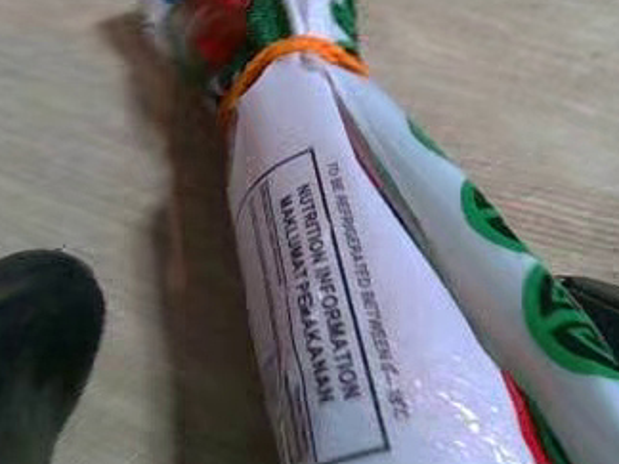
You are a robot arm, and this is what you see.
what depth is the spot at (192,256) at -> About 4.8 in from the camera.
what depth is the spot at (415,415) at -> About 2.9 in from the camera.
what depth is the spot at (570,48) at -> About 6.2 in from the camera.
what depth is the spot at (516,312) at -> About 3.1 in from the camera.
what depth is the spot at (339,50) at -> About 4.6 in from the camera.
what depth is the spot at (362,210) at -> About 3.5 in from the camera.
